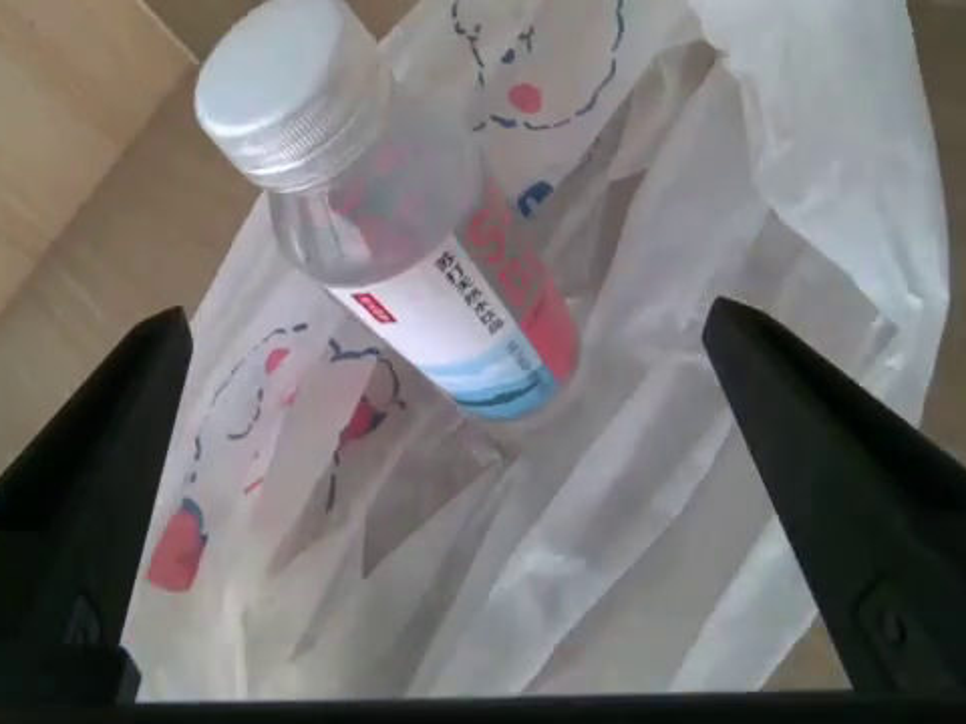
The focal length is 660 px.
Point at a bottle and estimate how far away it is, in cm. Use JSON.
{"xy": [395, 214], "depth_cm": 14.9}
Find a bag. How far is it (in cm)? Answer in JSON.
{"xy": [399, 554], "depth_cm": 28.3}
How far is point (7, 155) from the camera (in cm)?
47.9
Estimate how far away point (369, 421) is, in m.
0.307
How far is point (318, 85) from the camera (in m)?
0.124
